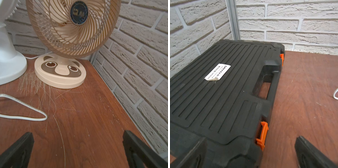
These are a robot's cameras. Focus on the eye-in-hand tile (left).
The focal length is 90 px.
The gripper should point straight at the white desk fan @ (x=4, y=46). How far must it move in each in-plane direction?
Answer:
left: 9.5 inches / up: 2.0 inches
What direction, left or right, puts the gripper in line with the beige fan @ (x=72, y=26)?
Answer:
left
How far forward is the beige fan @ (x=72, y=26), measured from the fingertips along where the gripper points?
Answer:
9.5 inches
